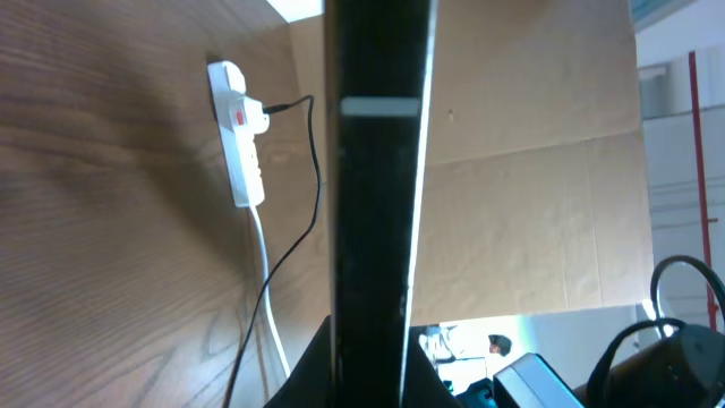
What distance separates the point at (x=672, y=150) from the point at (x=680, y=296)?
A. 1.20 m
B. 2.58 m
A. 1.20 m

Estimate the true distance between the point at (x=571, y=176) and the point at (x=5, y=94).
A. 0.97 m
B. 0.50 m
A. 0.97 m

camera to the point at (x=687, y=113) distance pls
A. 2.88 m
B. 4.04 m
A. 2.88 m

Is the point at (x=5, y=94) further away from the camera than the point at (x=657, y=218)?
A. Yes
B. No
B. No

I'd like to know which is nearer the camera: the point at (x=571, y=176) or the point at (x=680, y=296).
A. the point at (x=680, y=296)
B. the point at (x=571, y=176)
B. the point at (x=571, y=176)

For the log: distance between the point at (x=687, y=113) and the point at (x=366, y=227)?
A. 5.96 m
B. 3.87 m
B. 3.87 m

